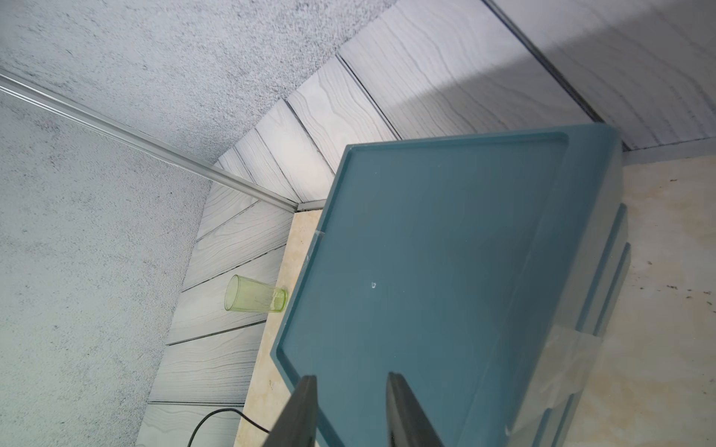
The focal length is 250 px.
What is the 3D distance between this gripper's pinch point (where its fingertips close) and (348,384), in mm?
90

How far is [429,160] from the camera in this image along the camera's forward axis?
0.177m

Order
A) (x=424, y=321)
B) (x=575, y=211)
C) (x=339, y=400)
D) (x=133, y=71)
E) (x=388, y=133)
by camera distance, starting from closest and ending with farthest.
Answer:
(x=575, y=211) < (x=424, y=321) < (x=339, y=400) < (x=388, y=133) < (x=133, y=71)

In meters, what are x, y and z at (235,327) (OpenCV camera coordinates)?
(-0.344, 0.258, 0.732)

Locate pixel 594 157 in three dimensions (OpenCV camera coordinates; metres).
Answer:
(0.105, -0.031, 0.109)

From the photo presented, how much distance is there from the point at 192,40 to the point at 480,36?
393mm

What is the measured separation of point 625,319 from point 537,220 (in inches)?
8.73

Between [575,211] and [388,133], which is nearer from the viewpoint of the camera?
[575,211]

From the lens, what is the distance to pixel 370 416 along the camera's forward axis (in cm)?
15.4

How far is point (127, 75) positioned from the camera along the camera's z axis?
0.441 m

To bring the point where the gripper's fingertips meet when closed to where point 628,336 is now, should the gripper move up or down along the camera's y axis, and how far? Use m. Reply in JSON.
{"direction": "down", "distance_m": 0.039}

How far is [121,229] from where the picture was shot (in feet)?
2.052

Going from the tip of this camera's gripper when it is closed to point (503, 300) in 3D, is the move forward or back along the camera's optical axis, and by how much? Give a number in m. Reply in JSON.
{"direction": "forward", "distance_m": 0.025}

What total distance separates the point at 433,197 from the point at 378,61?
26.2cm

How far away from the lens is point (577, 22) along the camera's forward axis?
213 millimetres

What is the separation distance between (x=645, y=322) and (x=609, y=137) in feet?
0.729

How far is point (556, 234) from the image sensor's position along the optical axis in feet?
0.359

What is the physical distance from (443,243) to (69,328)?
838mm

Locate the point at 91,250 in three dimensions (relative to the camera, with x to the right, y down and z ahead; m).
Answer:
(-0.617, 0.038, 0.590)

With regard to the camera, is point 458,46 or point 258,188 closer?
point 458,46

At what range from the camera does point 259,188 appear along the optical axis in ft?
2.354

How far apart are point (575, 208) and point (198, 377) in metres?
0.876

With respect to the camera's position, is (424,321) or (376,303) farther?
(376,303)

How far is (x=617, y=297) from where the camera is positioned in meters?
0.241

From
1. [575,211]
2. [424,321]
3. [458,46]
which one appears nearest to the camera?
[575,211]

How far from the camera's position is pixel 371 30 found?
0.330 metres

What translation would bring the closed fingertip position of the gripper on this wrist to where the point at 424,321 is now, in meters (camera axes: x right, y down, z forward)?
(0.041, -0.002, 0.051)
